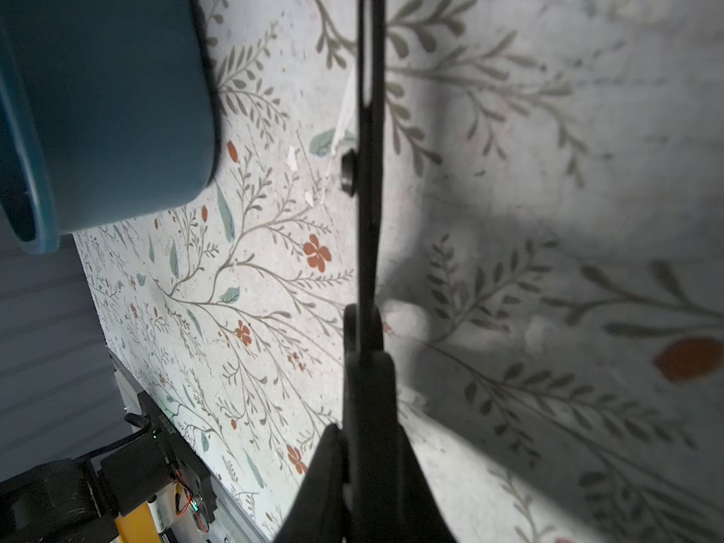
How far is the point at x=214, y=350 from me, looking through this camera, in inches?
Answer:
8.5 in
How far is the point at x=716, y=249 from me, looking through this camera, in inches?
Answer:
2.0 in
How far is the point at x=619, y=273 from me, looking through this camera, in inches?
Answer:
2.4 in
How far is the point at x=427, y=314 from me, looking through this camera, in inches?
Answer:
3.7 in
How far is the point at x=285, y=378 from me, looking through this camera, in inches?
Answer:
6.4 in
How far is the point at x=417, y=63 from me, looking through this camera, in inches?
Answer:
3.0 in
